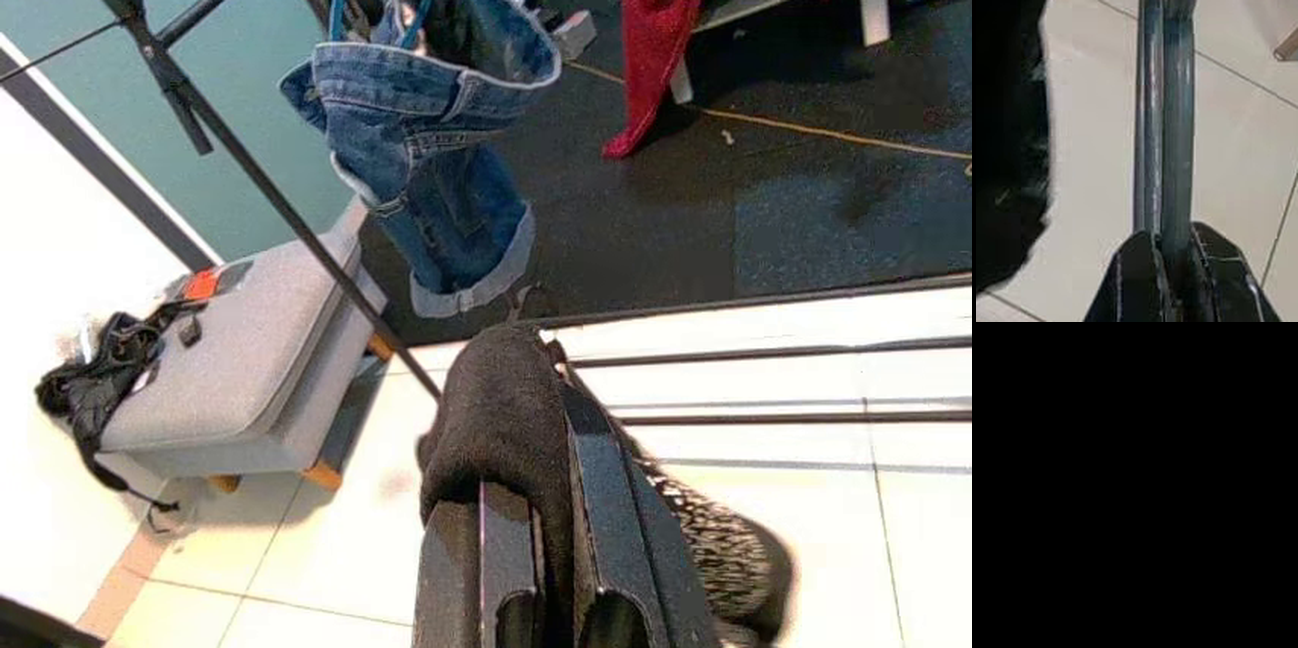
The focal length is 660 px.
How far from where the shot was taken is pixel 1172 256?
0.094m

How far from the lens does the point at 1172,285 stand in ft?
0.298

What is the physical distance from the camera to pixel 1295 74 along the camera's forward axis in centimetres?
125.8

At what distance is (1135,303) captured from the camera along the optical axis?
0.263 feet

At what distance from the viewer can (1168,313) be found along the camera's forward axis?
0.083 m

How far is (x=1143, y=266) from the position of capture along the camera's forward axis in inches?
3.42
